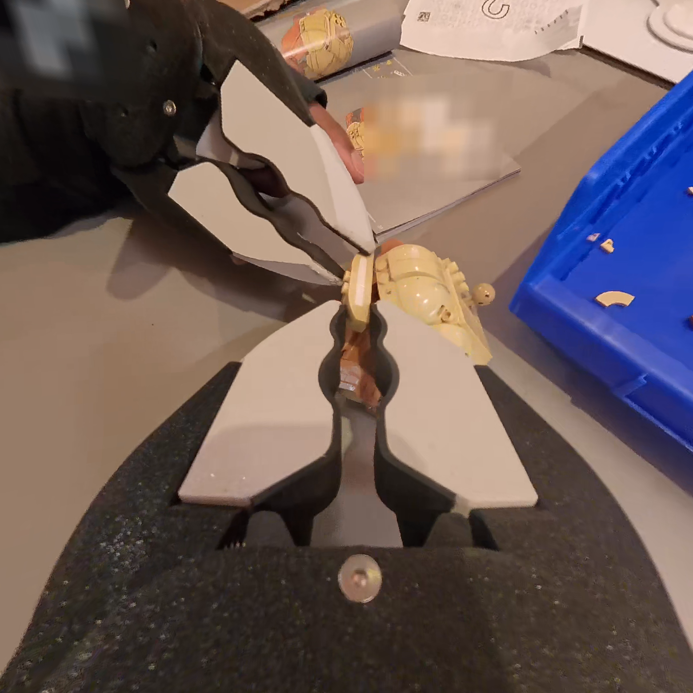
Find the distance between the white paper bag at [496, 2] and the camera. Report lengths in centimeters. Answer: 33.2
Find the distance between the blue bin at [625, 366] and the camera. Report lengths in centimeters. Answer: 15.3
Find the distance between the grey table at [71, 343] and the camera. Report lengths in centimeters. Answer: 23.3
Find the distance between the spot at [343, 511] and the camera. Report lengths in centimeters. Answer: 18.3
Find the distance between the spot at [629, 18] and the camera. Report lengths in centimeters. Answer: 31.7
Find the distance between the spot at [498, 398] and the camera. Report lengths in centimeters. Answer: 8.5
